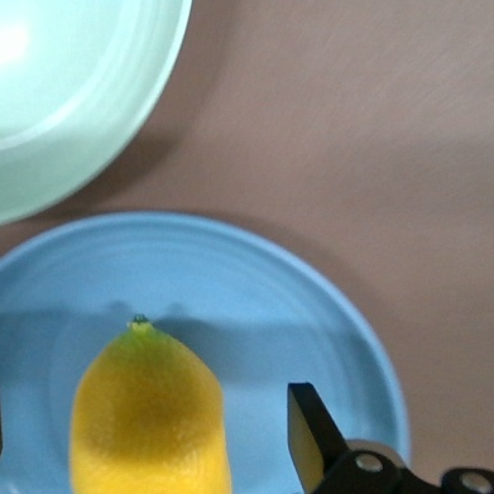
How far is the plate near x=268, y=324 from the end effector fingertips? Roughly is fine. 6 centimeters
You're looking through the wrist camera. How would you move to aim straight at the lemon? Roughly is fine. right: 0 centimeters and down: 1 centimeter
